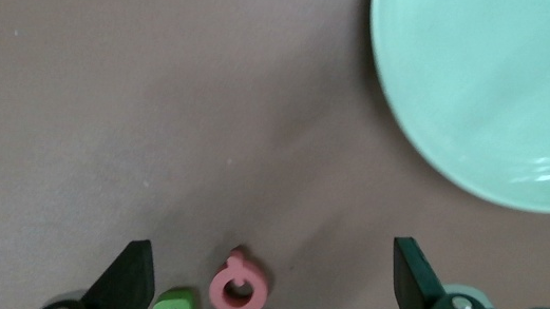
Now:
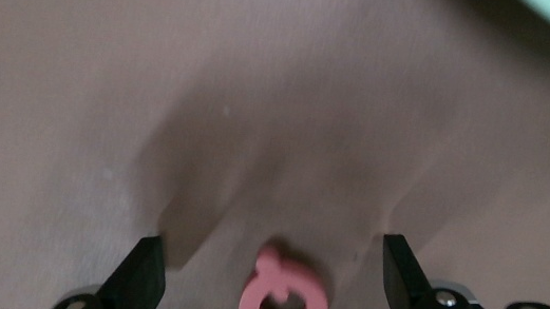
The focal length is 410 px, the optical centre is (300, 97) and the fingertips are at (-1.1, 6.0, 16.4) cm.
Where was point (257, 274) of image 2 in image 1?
[226, 266]
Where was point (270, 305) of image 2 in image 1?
[231, 287]
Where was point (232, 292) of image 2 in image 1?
[208, 274]
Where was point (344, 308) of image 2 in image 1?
[278, 298]
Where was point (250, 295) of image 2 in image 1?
[219, 279]
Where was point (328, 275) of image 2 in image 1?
[272, 276]
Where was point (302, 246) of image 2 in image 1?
[259, 254]
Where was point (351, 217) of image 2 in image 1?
[294, 243]
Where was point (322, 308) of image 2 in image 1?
[263, 295]
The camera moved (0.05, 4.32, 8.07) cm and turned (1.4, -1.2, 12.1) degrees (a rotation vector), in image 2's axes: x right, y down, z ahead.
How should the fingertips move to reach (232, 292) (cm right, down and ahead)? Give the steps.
In image 1: (208, 274)
Lens distortion: small
With the camera's turn undone = (208, 274) rotated by (-1.4, 1.2, -12.1) degrees = (256, 300)
Parallax in x = 256 - 232 = 24 px
Pixels from centre = 256 - 300 = -44 px
Depth = (focal length * move right - pixels from centre * move ahead) / parallax = (410 * 0.05 - (-44) * 8.07) / 24 = (20.5 - (-355.08)) / 24 = 375.58 / 24 = 15.6 cm
Right of the camera = (x - centre x) * depth / focal length = (232 - 300) * 15.6 / 410 = -2.6 cm
Down from the camera = (y - centre y) * depth / focal length = (292 - 97) * 15.6 / 410 = 7.4 cm
Offset = (right, down, depth) - fingertips = (-2.6, 7.4, 15.6) - (-1.1, 6.0, 16.4) = (-1.5, 1.4, -0.8) cm
Between the fingers? maybe
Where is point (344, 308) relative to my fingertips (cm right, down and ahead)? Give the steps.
In image 1: (278, 298)
Lens distortion: small, but the point shifts too little to triangulate reliably
Depth by eye ≈ 15.8 cm
Right of the camera = (x - centre x) * depth / focal length = (344 - 300) * 15.8 / 410 = 1.7 cm
Down from the camera = (y - centre y) * depth / focal length = (308 - 97) * 15.8 / 410 = 8.1 cm
Offset = (right, down, depth) - fingertips = (1.7, 8.1, 15.8) - (-1.1, 6.0, 16.4) = (2.8, 2.1, -0.6) cm
Between the fingers? no
